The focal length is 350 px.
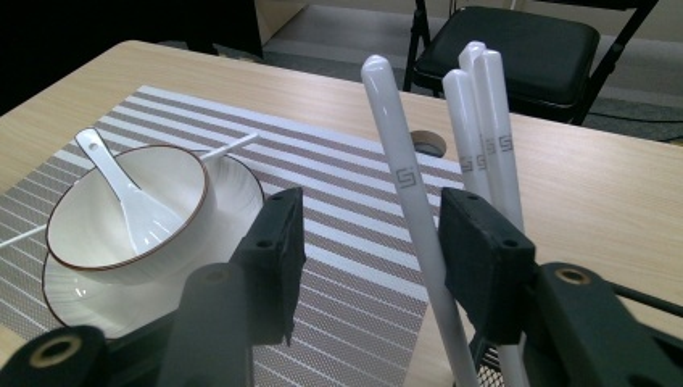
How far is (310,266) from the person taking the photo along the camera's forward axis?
29.0cm

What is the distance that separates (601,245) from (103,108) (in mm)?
582

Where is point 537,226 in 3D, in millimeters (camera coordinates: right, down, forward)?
(166, 29, 294)

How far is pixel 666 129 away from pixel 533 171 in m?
1.325

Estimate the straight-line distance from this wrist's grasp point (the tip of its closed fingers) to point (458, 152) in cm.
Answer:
3.8

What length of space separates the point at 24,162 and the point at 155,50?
25.7 centimetres

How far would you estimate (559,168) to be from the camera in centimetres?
33.1

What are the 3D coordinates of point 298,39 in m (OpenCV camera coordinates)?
(-0.226, -0.827, 1.892)

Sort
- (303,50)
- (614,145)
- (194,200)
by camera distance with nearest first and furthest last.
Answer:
1. (194,200)
2. (614,145)
3. (303,50)

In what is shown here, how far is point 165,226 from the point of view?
11.08 inches

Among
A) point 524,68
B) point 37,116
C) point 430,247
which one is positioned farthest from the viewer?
point 524,68

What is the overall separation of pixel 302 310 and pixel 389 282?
7.0cm

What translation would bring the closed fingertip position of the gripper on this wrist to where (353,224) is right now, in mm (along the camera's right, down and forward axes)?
(3, 23, 199)

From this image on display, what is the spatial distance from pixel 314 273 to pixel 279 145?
16.2 cm

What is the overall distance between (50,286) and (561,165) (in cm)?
44.9

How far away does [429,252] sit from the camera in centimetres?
9.2

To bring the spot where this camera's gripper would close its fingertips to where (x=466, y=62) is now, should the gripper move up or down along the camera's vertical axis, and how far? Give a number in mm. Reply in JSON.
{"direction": "up", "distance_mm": 50}

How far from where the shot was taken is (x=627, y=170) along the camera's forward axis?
12.71 inches

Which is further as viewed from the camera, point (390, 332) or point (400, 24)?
point (400, 24)

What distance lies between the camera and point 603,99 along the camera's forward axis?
135.1cm

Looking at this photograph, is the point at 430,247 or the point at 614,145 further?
the point at 614,145

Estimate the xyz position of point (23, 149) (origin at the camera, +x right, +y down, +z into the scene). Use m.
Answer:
(-0.392, -0.053, 0.429)

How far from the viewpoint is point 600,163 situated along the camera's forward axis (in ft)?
1.084

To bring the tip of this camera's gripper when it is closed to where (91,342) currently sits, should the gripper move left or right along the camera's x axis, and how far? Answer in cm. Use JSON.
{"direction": "left", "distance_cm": 4.7}

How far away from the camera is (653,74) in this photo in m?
1.330

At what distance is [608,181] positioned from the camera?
0.316 metres
